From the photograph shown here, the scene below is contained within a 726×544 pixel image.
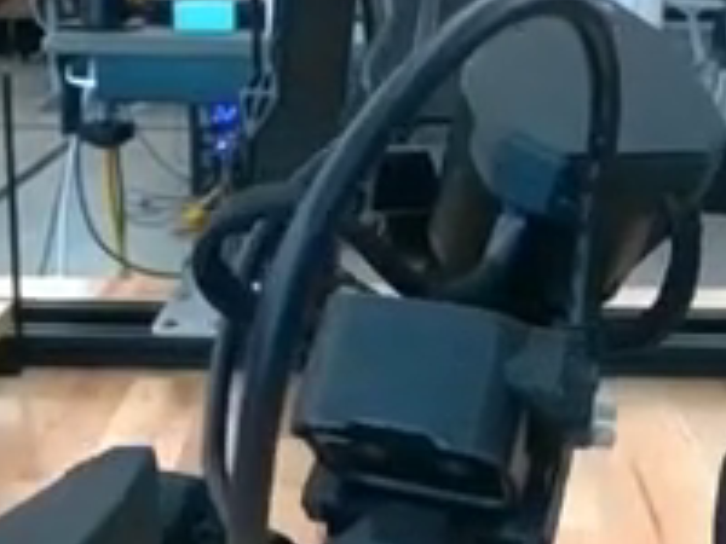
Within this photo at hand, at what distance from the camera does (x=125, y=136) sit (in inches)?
50.70

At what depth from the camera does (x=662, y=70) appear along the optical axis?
0.967 ft

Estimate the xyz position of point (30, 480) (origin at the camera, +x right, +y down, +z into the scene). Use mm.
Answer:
(-161, 101, 563)

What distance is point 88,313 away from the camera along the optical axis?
29.12 inches

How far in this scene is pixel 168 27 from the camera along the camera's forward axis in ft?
4.185

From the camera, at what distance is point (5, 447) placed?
0.599 m

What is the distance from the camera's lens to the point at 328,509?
0.939 ft

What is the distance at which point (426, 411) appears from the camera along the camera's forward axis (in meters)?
0.250

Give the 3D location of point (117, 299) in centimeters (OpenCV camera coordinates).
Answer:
(-16.0, 1.8, 76.4)

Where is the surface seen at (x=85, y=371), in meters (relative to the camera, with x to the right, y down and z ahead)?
(-0.167, 0.060, 0.700)

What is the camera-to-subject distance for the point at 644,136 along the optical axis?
0.927 ft

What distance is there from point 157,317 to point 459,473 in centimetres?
50.8

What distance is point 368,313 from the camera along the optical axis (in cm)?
26.1
